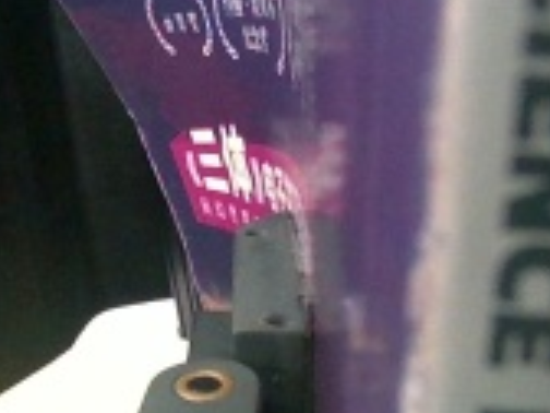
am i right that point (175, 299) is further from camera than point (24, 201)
yes
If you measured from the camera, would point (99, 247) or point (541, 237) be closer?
point (541, 237)
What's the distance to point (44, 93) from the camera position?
147 cm
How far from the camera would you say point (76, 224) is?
158 cm
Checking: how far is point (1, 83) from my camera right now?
138 cm
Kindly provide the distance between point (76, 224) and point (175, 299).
30 cm
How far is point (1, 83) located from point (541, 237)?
147 cm
